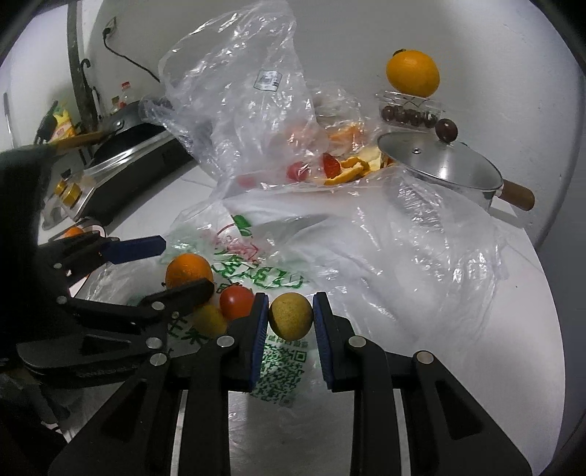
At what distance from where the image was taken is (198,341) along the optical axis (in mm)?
151

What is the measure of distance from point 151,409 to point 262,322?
0.213 ft

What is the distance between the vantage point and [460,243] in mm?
88

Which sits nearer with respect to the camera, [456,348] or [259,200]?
[456,348]

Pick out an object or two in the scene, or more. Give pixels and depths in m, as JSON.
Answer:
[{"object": "lidded pot", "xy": [440, 165], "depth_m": 0.211}, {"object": "tomato", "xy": [236, 302], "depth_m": 0.149}, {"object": "QR code", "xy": [282, 369], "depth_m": 0.132}, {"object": "orange", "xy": [412, 73], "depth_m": 0.246}, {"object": "small white label", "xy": [267, 80], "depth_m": 0.232}, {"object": "small yellow fruit", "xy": [291, 315], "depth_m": 0.109}]

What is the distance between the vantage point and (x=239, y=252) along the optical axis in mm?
202

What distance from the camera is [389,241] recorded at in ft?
0.38

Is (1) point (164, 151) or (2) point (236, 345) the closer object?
(2) point (236, 345)

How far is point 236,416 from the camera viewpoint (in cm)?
10.8

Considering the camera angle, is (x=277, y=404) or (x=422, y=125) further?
(x=422, y=125)

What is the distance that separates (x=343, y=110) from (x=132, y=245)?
13.18 inches

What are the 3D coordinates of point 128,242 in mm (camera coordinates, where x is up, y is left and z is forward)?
(-2, 135, 154)

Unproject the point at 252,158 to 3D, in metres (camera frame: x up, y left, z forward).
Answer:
(0.097, 0.044, 0.257)

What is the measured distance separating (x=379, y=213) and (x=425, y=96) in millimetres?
334

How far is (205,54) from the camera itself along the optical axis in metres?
0.20

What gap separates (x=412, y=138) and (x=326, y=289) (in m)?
0.22

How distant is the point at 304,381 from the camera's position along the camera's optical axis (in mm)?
125

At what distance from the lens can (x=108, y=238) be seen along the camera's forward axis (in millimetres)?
147
